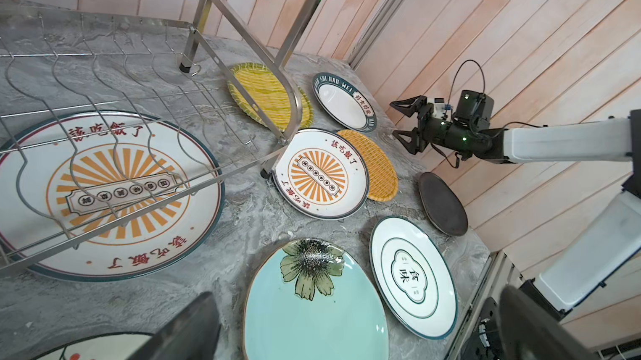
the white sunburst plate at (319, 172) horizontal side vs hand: left
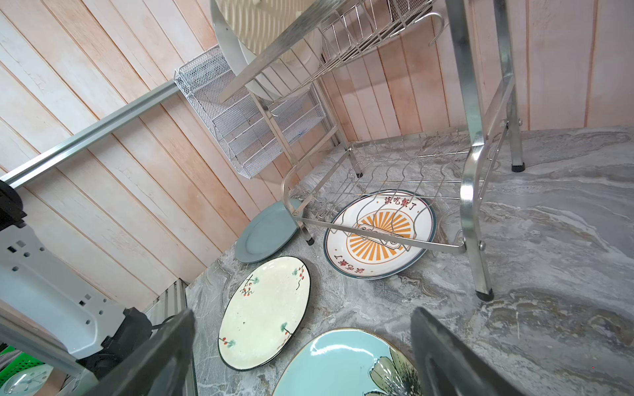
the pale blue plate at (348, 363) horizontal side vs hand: right
